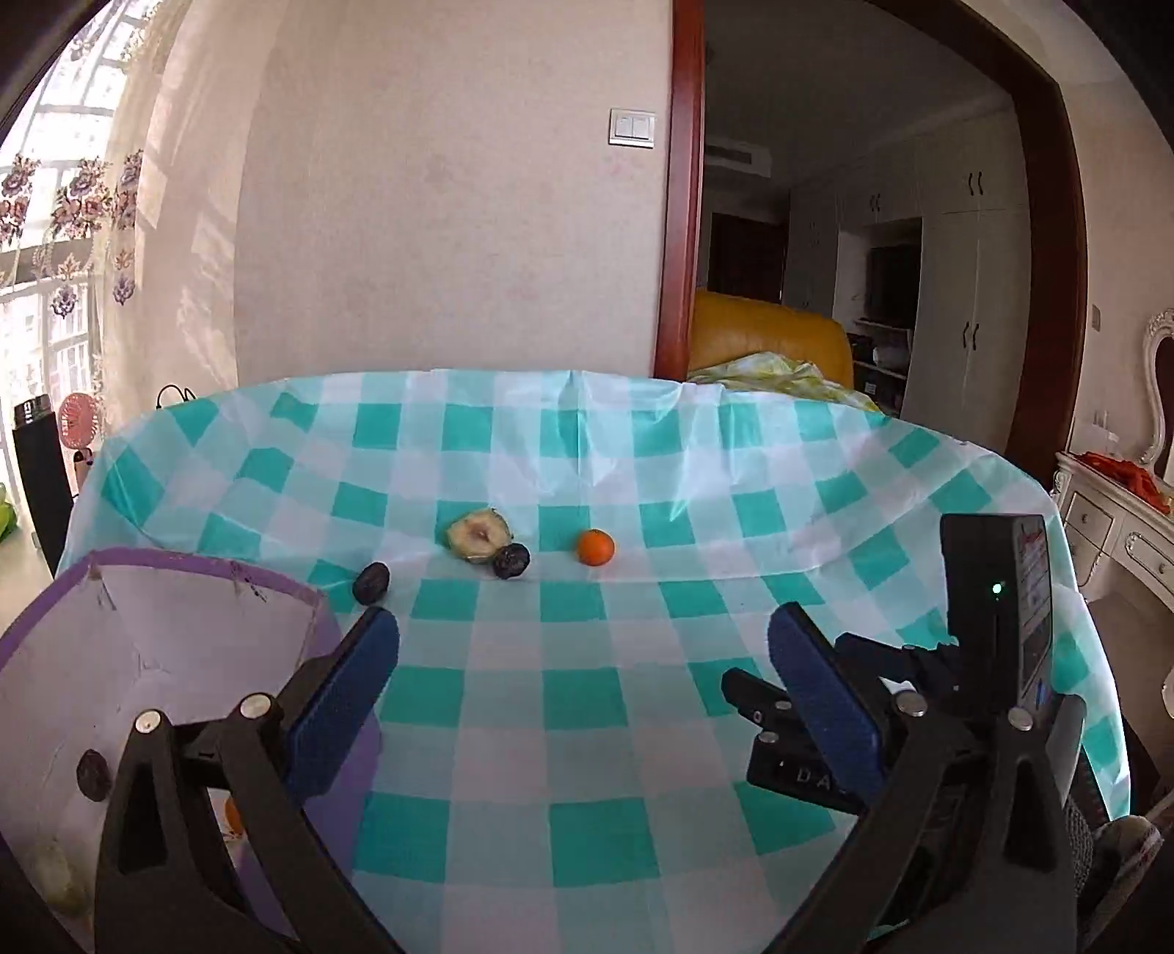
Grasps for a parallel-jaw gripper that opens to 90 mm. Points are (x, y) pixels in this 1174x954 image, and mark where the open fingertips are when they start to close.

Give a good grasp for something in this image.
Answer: [[572, 546], [619, 564]]

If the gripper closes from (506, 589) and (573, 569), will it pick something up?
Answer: No

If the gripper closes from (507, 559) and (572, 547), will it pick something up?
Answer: No

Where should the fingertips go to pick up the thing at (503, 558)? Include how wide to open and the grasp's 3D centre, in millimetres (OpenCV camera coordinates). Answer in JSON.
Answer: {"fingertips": [[484, 575], [537, 566]], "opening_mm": 54, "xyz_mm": [-72, 84, 426]}

